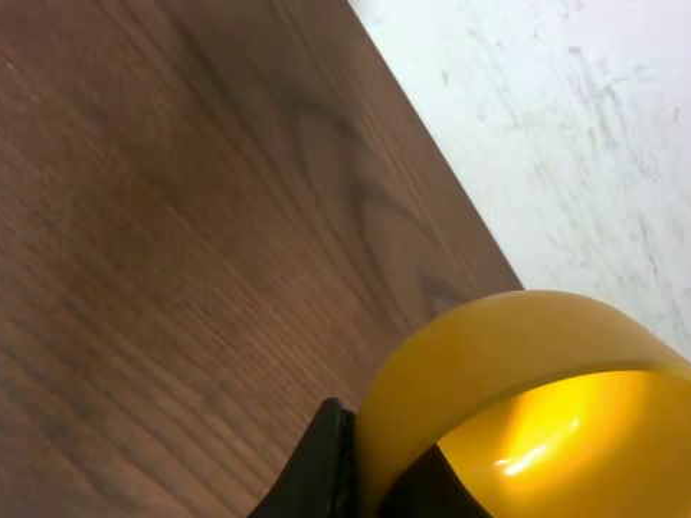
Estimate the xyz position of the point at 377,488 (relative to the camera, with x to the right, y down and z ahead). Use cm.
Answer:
(0.5, 3.4, 6.8)

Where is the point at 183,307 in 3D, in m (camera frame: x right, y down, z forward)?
(-0.094, 0.028, 0.277)

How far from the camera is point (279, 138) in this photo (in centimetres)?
31.6

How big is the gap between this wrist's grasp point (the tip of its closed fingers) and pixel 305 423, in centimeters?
25.2

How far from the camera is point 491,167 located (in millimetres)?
400

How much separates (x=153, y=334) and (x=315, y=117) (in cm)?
18.1

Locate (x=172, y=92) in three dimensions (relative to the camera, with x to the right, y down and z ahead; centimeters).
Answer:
(-9.9, -9.6, 27.2)

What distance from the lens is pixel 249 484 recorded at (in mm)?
304

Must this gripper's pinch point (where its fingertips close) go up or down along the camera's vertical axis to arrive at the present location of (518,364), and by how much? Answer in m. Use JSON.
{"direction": "up", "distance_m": 0.018}

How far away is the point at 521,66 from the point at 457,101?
0.204 feet

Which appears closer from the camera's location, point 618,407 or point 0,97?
point 618,407

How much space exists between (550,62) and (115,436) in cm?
34.6

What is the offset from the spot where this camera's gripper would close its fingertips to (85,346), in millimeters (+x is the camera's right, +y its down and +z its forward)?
(-137, 11, 150)

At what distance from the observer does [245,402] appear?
0.302m

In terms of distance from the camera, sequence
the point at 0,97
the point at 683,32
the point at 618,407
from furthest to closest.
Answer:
1. the point at 683,32
2. the point at 0,97
3. the point at 618,407

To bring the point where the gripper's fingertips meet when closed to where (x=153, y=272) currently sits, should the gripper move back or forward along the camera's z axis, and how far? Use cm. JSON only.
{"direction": "forward", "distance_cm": 17.1}

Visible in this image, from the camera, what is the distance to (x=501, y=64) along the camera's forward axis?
1.057ft

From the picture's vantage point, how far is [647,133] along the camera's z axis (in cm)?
30.2

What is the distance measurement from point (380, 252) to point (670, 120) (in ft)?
0.709

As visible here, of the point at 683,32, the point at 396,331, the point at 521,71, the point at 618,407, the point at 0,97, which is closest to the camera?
the point at 618,407

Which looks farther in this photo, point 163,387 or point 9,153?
point 163,387

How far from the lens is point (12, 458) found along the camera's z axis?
22.7 centimetres

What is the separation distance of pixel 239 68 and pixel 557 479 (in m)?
0.284

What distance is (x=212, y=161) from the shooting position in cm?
28.7

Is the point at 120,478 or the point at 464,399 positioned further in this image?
the point at 120,478

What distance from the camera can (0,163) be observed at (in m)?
0.223

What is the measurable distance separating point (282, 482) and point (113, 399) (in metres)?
0.229
